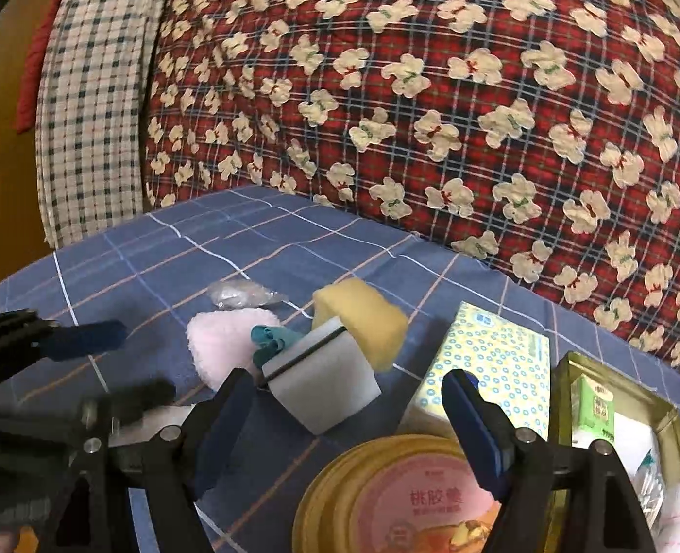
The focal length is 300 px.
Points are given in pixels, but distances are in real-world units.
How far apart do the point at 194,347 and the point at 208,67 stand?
2.422ft

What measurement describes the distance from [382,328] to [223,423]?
0.13 m

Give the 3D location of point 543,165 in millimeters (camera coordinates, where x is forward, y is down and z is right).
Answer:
(316, -155, 273)

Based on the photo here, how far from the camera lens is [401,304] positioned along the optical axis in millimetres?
314

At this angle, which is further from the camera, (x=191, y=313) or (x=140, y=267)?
(x=140, y=267)

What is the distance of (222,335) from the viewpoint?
0.19 metres

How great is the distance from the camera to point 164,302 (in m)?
0.25

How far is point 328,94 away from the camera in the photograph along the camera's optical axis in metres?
0.43

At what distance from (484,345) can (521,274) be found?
0.29 meters

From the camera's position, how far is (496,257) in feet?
1.38

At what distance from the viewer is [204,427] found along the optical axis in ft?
0.24

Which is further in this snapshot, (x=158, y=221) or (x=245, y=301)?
(x=158, y=221)

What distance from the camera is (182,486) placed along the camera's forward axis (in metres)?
0.05

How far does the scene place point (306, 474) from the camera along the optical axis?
0.489 feet

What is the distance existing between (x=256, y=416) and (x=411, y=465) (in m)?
0.11

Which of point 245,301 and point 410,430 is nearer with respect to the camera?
point 410,430

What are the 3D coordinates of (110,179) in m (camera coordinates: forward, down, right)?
(0.690, -0.314, -0.711)

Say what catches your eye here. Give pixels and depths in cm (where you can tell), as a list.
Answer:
- pink cloth [222,342]: 18.9 cm
- tissue pack [494,371]: 16.9 cm
- round tin lid [401,508]: 9.6 cm
- green carton [593,410]
- gold box [635,396]
- striped sponge [319,381]: 15.3 cm
